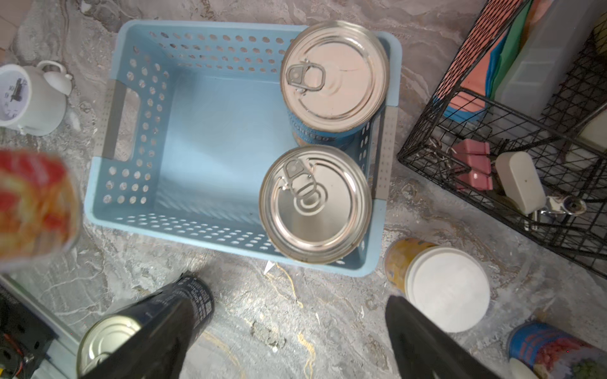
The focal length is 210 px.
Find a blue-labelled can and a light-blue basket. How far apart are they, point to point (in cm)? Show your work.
Blue-labelled can: at (334, 69), depth ≈ 17.4 cm
Light-blue basket: at (201, 71), depth ≈ 30.5 cm
Offset in the image plane ≈ 17.7 cm
Depth offset = 30.5 − 17.4 = 13.1 cm
Distance = √(offset in the image plane² + depth offset²) = √(17.7² + 13.1²) = 22.0 cm
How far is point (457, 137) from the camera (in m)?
0.26
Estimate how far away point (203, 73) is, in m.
0.31
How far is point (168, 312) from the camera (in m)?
0.08
